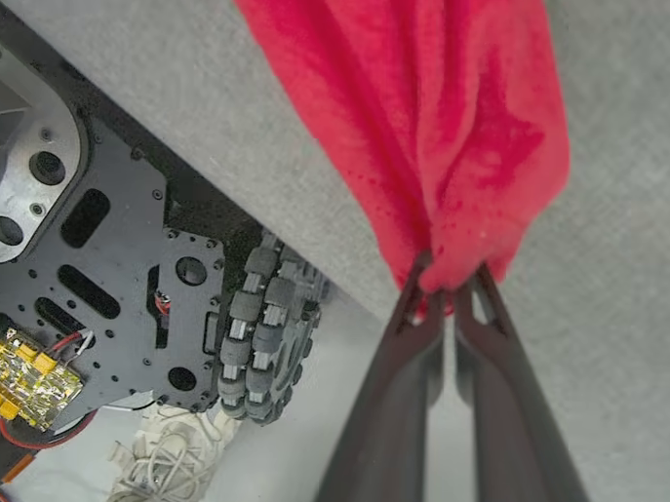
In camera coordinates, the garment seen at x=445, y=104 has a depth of 11 centimeters.
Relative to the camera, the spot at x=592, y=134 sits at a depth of 12 centimeters.
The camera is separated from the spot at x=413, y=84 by 11 centimeters.
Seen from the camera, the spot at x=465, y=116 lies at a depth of 11 centimeters.
